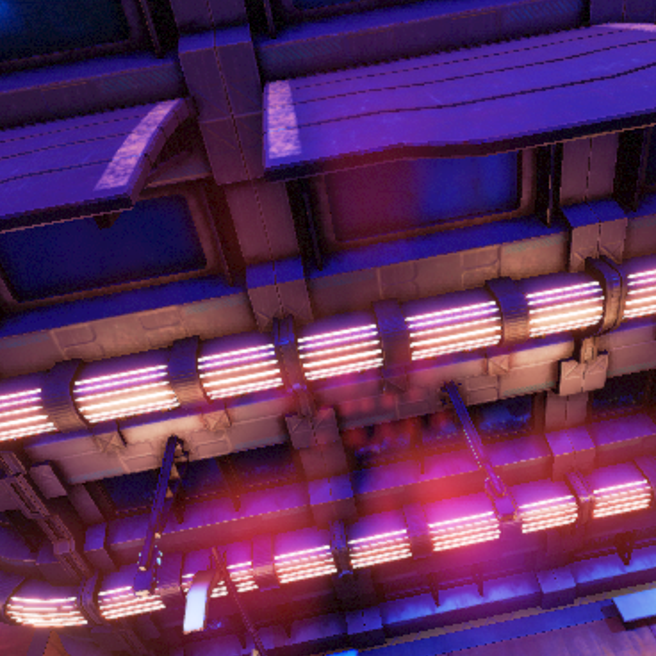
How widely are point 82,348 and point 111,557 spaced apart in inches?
188

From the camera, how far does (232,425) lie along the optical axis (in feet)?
33.1

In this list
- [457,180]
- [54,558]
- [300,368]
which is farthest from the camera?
[54,558]

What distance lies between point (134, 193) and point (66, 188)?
21.0 inches

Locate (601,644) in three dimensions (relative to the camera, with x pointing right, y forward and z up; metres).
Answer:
(6.65, 12.39, -7.67)

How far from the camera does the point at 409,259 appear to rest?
29.3 ft

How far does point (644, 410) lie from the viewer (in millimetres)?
11422

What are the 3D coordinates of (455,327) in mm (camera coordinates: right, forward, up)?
(1931, 8534, -20)

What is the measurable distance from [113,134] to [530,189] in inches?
244

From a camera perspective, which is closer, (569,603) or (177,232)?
(177,232)

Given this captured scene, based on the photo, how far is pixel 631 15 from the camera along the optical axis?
7498 millimetres

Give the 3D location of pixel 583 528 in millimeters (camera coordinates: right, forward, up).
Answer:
(5848, 12063, -4570)

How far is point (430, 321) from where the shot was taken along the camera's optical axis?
8562 mm

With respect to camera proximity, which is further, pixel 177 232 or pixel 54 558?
pixel 54 558

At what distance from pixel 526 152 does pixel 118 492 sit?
9726 millimetres

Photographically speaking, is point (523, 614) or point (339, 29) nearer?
point (339, 29)

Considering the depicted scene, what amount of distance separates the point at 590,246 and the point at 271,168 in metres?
6.64

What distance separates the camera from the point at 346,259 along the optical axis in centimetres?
915

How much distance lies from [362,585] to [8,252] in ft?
30.9

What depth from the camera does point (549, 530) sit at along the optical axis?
39.9ft

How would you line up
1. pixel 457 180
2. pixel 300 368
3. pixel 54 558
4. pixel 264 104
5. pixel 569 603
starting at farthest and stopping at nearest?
1. pixel 569 603
2. pixel 54 558
3. pixel 457 180
4. pixel 300 368
5. pixel 264 104

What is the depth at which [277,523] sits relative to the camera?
11.3 metres

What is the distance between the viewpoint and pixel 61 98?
7657 millimetres
